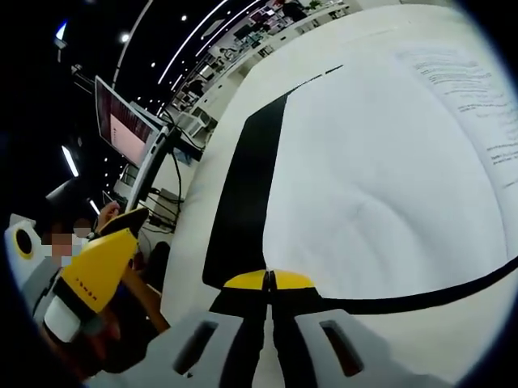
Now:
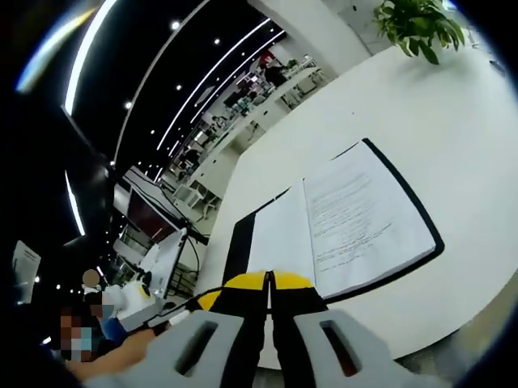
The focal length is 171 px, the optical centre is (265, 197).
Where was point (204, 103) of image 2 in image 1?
[211, 37]
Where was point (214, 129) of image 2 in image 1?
[221, 62]
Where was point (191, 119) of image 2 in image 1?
[196, 52]
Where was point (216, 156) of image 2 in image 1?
[222, 81]
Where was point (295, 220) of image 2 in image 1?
[388, 87]
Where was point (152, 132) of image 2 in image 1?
[153, 64]
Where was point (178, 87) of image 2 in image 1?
[183, 18]
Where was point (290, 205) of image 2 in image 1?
[364, 74]
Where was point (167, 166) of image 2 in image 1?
[169, 101]
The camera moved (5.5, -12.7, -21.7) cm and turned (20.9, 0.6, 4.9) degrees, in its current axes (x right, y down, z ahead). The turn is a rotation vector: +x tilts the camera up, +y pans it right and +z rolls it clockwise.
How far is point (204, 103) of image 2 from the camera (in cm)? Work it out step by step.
In image 1: (211, 37)
Lens distortion: too large to triangulate
Estimated depth ≈ 527.9 cm
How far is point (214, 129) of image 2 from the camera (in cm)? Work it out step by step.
In image 1: (221, 62)
Lens distortion: too large to triangulate
Estimated depth ≈ 565.7 cm
